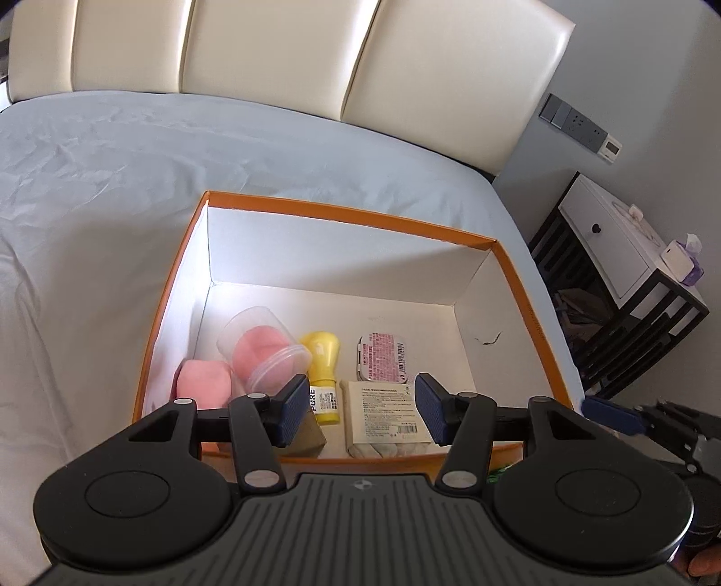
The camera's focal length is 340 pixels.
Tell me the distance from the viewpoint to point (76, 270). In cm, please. 28
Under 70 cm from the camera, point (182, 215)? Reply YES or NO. YES
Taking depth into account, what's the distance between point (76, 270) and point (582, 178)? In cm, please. 121
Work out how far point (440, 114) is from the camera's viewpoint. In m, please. 0.74
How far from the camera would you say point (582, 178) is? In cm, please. 83
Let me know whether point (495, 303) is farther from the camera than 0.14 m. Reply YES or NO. YES
